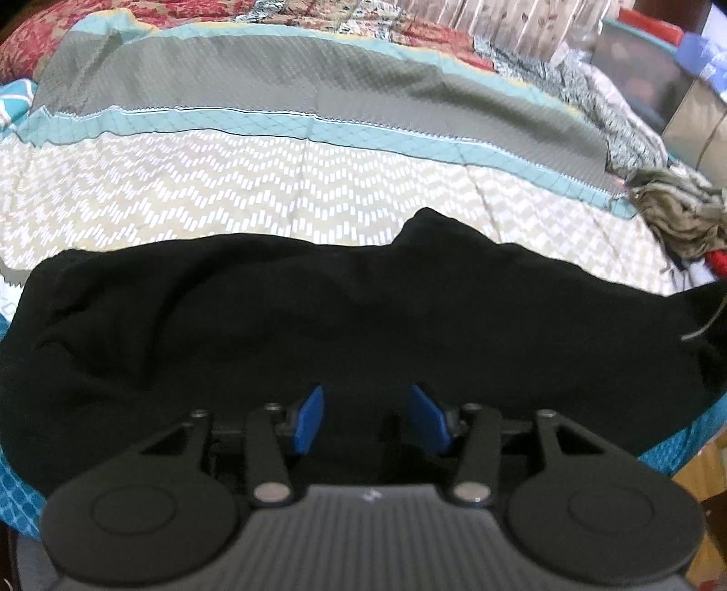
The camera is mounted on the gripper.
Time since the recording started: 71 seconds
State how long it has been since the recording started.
It has been 71 seconds since the recording started.
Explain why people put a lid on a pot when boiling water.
A lid traps heat and steam, so the water boils faster and uses less energy.
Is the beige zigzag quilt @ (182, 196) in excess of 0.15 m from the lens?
yep
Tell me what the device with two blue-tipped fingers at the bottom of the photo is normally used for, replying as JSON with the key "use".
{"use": "gripping and picking up objects"}
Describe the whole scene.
A black cloth is spread across a bed-like surface with a cream zigzag-patterned cover edged in grey and light blue. More patterned fabrics lie at the far side, with some bundled cloth and containers toward the upper right. A black gripper with blue tips reaches in from the bottom of the view.
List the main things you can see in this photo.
I can see a black cloth, a cream zigzag-patterned cover with grey and light blue bands, some piled fabrics, plastic containers in the corner, and a black gripper with blue tips.
